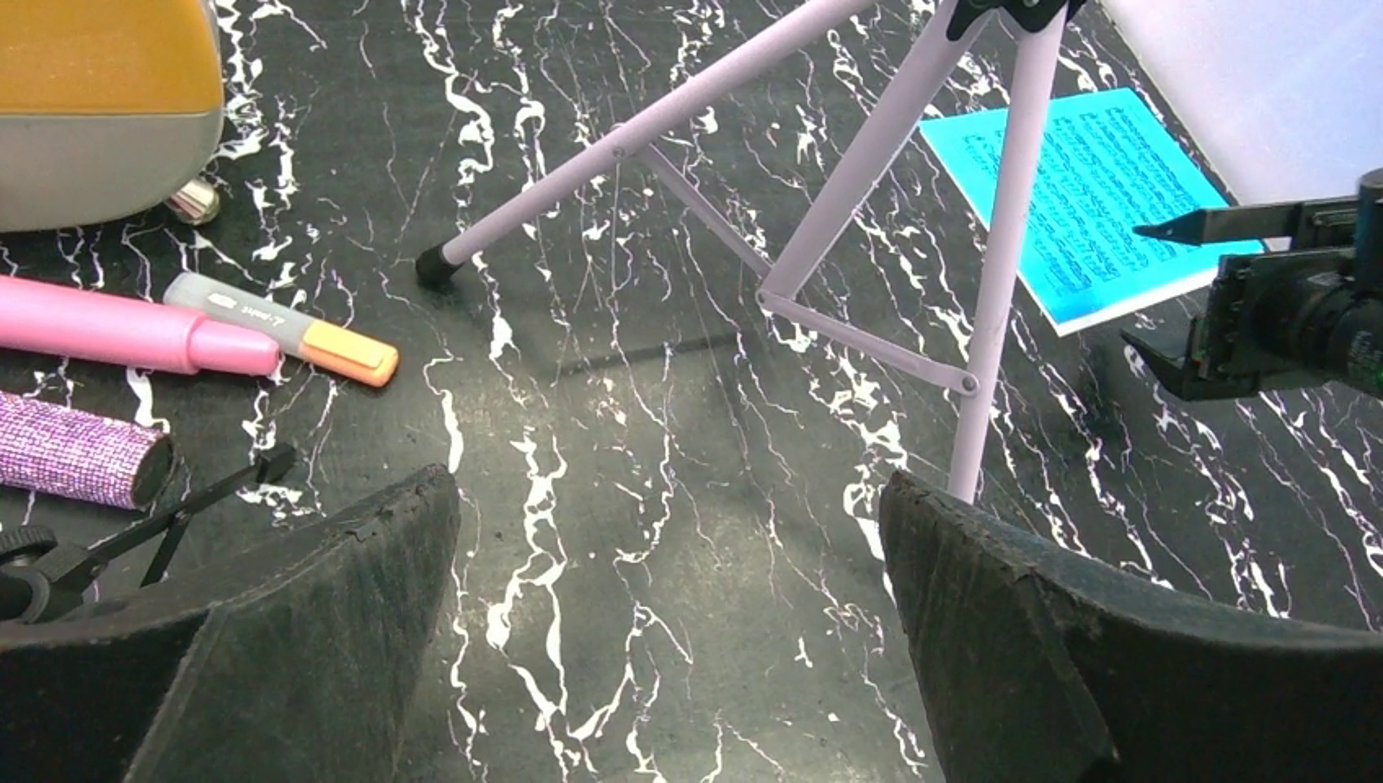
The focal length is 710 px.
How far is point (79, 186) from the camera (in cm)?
33.0
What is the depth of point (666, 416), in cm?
41.6
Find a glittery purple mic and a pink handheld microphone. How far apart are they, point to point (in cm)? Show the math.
Glittery purple mic: at (79, 455), depth ≈ 29.6 cm
Pink handheld microphone: at (64, 322), depth ≈ 32.3 cm
Difference in the image plane ≈ 6.7 cm
Depth difference = 32.3 - 29.6 = 2.7 cm
Total distance = sqrt(difference in the image plane^2 + depth difference^2) = sqrt(6.7^2 + 2.7^2) = 7.2 cm
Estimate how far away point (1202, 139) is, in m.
0.71
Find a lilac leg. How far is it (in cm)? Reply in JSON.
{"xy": [1039, 44], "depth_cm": 23.8}
